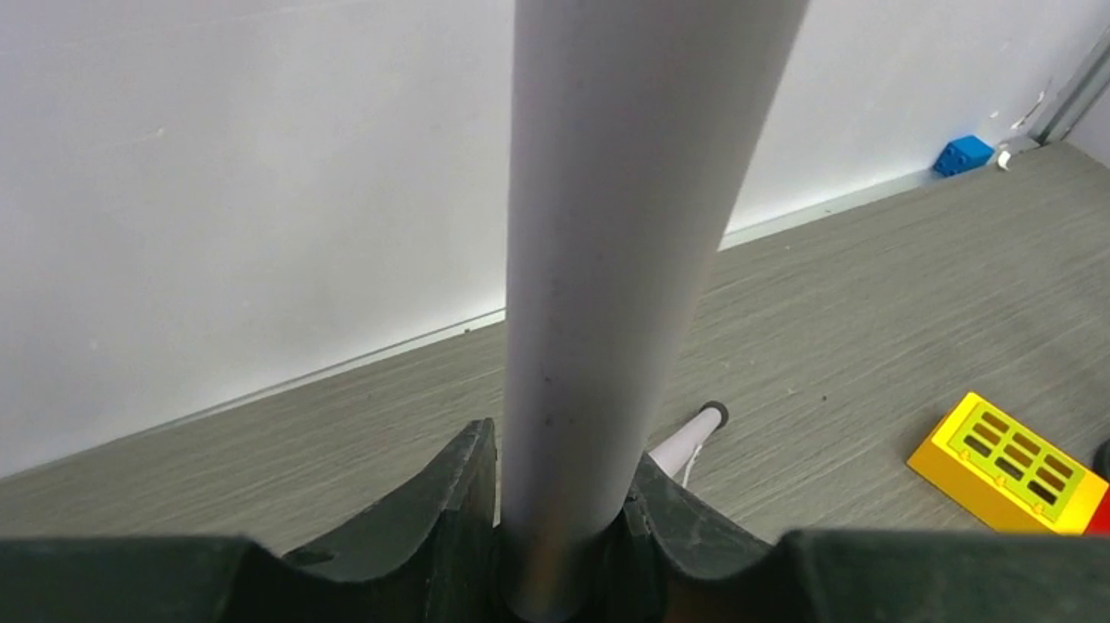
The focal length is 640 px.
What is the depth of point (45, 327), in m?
0.344
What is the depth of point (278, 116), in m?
0.326
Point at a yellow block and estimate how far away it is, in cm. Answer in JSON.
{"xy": [1011, 478], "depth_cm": 40.4}
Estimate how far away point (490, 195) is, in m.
0.430
